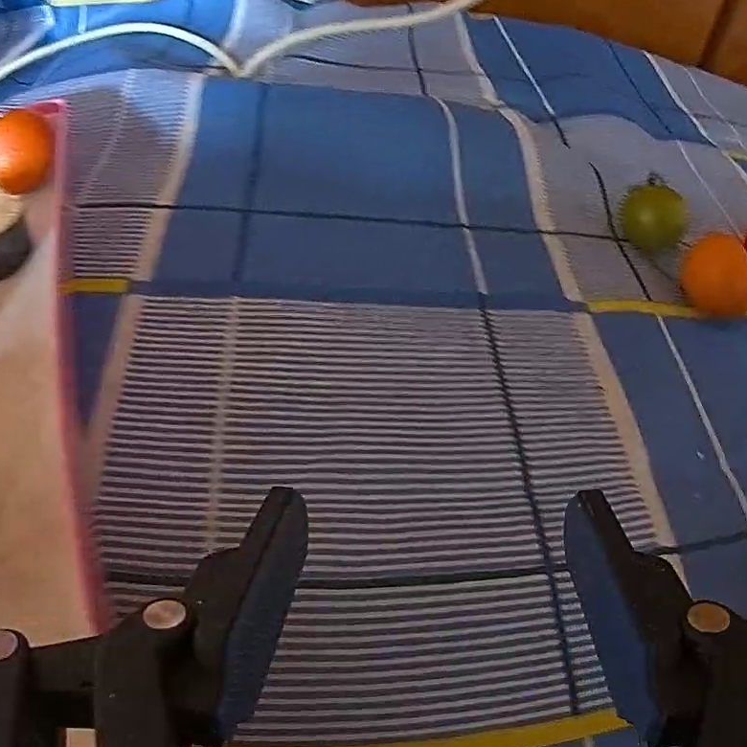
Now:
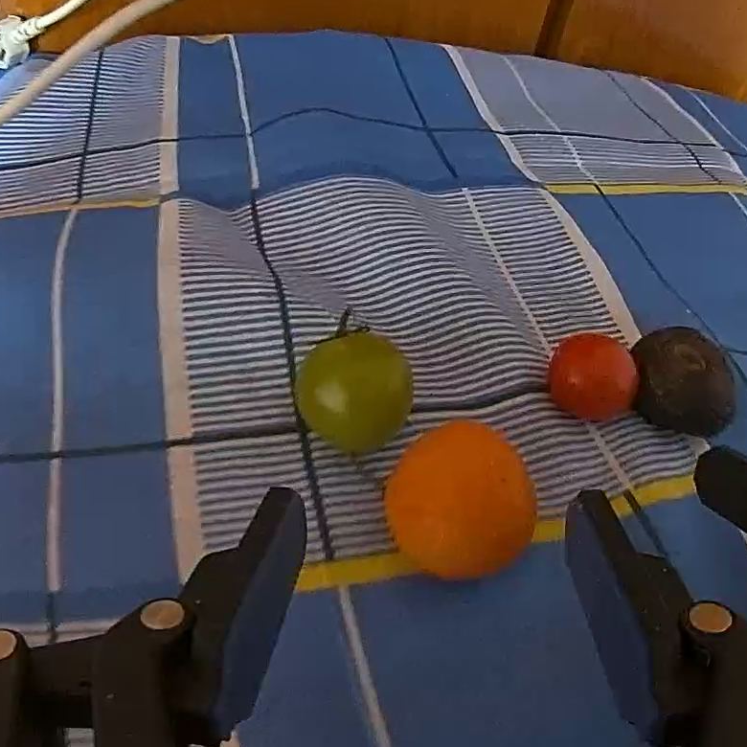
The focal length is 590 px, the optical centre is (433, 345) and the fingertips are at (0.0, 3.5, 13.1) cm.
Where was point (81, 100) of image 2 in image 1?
[401, 36]
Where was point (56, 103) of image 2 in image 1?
[381, 34]
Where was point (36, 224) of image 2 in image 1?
[413, 100]
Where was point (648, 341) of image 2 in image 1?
out of view
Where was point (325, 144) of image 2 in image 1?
[590, 97]
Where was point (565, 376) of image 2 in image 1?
out of view
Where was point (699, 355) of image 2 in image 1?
out of view
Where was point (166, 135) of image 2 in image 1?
[475, 71]
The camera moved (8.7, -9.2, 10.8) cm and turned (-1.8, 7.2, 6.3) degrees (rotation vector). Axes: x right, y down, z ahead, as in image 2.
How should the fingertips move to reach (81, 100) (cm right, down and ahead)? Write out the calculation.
Match in image 1: (401, 36)
Lens distortion: too large to triangulate
Depth: about 24.0 cm
Right of the camera: about -17.8 cm
Down from the camera: about -12.4 cm
Offset = (right, down, depth) - fingertips = (-17.8, -12.4, 24.0) - (0.0, 3.5, 13.1) = (-17.8, -15.9, 10.9) cm
Between the fingers? no
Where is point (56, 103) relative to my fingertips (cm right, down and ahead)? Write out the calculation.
Match in image 1: (381, 34)
Lens distortion: too large to triangulate
Depth: about 23.4 cm
Right of the camera: about -19.0 cm
Down from the camera: about -12.2 cm
Offset = (right, down, depth) - fingertips = (-19.0, -12.2, 23.4) - (0.0, 3.5, 13.1) = (-19.0, -15.7, 10.3) cm
Between the fingers? no
